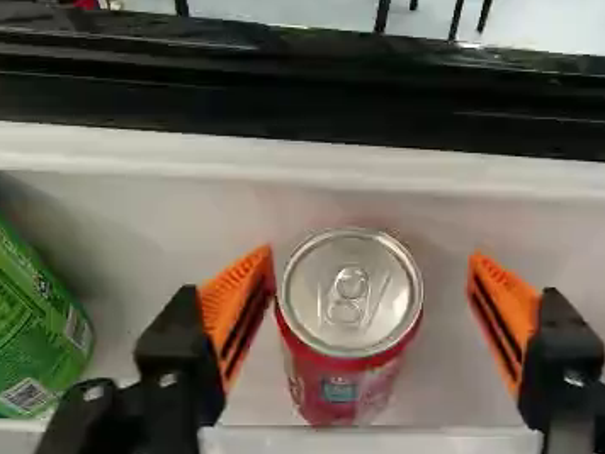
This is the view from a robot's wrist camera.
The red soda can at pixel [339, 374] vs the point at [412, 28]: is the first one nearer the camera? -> yes
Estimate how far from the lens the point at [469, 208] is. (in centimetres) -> Approximately 16.2 centimetres.
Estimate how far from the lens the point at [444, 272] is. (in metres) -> Looks like 0.197 metres.
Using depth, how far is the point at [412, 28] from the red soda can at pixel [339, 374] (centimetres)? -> Somewhere around 203.9 centimetres.
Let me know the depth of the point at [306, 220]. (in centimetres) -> Somewhere near 17.7 centimetres.
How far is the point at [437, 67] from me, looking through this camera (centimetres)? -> Around 11.8 centimetres.
